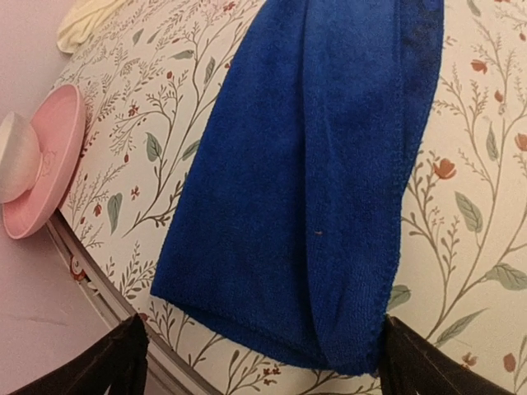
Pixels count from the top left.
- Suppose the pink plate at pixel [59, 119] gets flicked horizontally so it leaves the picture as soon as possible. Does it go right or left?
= left
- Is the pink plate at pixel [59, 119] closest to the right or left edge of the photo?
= left
